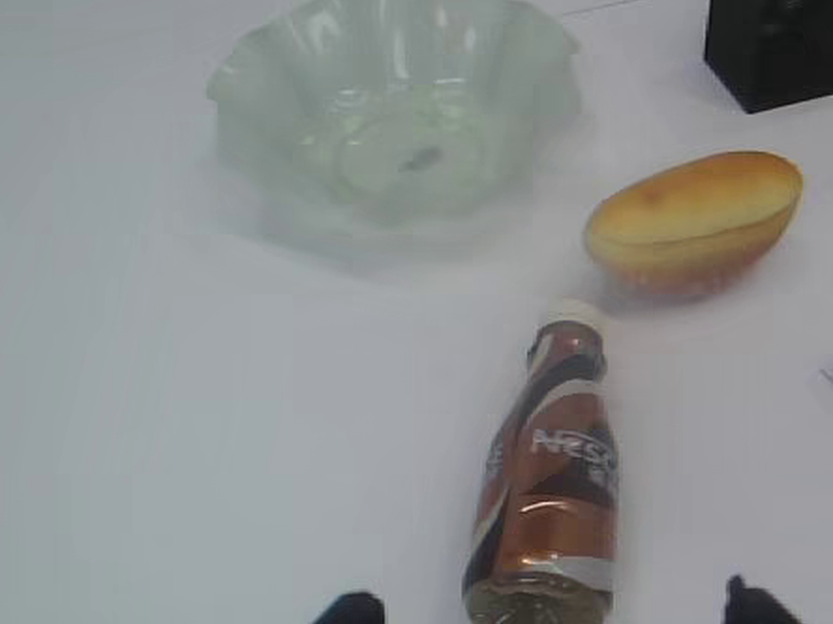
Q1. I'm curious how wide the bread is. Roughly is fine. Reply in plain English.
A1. I'd say 6cm.

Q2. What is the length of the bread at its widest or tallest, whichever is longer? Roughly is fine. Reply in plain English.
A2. around 11cm

